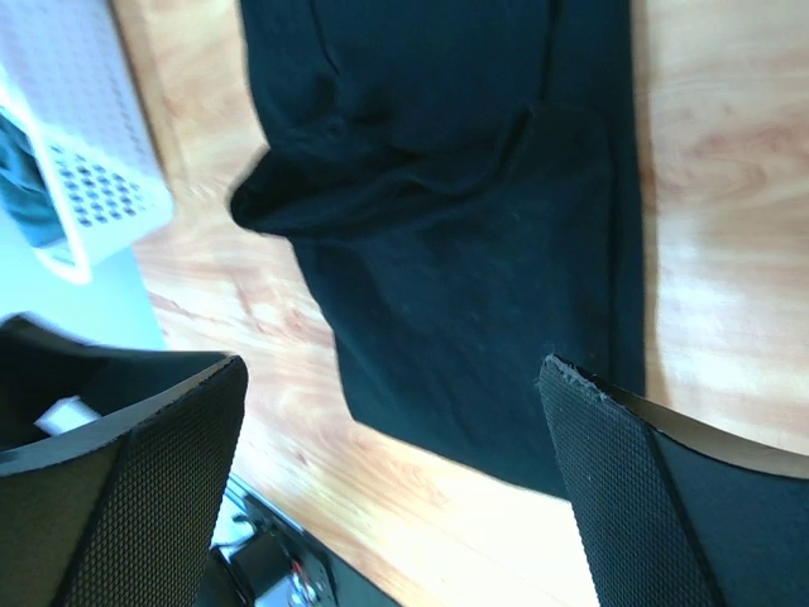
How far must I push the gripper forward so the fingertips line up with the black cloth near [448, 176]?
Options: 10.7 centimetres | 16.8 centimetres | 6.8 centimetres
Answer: 6.8 centimetres
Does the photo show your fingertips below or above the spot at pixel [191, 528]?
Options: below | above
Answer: above
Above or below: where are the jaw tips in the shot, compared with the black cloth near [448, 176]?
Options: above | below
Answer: below
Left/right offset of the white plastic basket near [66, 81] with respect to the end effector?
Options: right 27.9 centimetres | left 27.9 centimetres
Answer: left 27.9 centimetres
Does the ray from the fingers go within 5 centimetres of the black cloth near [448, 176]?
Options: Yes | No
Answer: Yes
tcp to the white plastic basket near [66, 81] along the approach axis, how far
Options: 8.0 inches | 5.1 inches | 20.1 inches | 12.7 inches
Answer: 12.7 inches
